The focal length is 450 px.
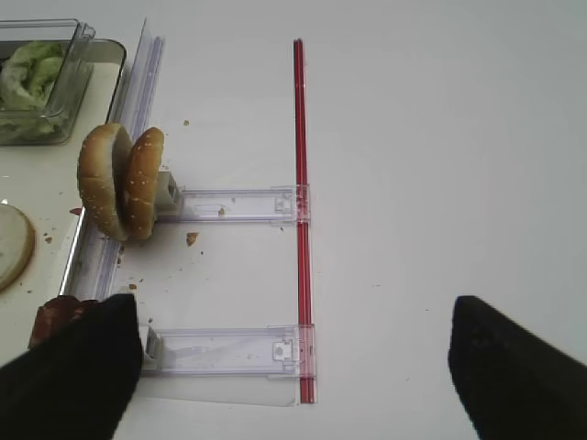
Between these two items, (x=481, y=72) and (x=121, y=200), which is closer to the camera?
(x=121, y=200)

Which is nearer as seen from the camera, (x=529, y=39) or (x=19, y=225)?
(x=19, y=225)

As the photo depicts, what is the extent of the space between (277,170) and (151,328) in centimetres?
18.6

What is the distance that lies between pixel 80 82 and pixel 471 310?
47.5 centimetres

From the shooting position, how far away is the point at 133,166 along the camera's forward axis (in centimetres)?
33.1

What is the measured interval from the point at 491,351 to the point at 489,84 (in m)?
0.46

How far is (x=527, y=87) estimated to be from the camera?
0.49 m

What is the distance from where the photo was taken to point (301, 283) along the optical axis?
1.214 ft

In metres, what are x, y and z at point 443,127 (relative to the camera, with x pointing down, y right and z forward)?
(-0.080, 0.151, 0.460)

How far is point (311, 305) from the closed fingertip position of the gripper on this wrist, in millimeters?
246

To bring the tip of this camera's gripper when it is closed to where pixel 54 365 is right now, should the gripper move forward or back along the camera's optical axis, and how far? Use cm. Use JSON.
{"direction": "back", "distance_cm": 3.7}

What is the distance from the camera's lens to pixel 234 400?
324 mm

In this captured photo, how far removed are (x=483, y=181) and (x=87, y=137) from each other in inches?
13.56

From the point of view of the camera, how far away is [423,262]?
381 mm

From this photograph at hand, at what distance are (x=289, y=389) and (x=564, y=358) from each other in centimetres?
26.9

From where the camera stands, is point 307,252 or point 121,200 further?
point 307,252

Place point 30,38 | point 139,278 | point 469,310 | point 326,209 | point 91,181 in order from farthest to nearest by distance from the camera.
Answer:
point 30,38 > point 326,209 > point 139,278 > point 91,181 > point 469,310

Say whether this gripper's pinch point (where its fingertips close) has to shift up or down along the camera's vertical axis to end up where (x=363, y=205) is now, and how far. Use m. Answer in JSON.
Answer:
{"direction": "up", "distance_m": 0.033}

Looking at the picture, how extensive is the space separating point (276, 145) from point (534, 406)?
384mm

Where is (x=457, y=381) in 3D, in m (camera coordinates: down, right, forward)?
(0.045, 0.041, 0.115)

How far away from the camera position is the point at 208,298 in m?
0.36

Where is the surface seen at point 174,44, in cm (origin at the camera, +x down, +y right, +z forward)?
(-19.0, -14.2, 52.8)

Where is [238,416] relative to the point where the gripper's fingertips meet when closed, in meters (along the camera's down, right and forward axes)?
(0.116, -0.040, 0.199)

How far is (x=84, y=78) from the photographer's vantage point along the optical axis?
1.567 ft

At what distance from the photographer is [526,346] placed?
3.51 inches

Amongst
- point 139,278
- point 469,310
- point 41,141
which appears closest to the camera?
point 469,310

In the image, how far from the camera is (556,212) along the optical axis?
0.41 m
